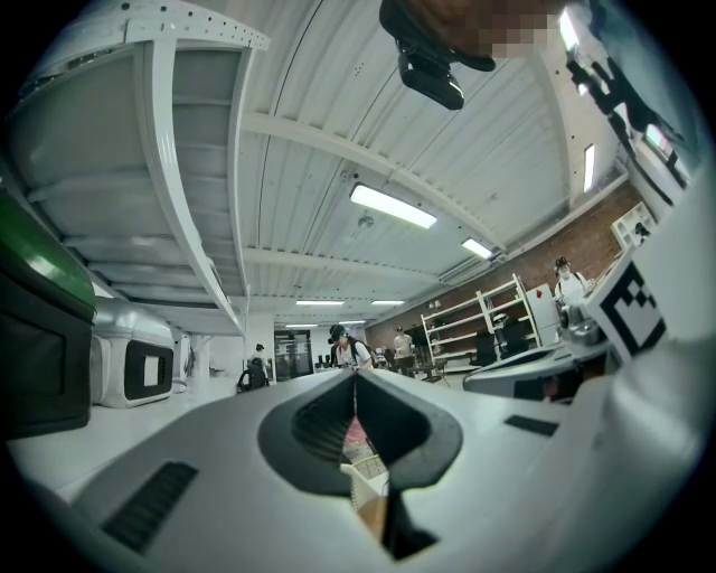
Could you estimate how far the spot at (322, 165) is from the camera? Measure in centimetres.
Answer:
146.9 cm
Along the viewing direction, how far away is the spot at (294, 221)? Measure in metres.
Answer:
2.106 m
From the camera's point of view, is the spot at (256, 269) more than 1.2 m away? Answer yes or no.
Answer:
yes
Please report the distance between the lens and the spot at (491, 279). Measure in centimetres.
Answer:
382.7 cm
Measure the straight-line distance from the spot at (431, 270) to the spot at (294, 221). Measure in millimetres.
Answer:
3562 mm
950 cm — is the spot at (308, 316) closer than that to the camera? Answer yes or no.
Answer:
yes
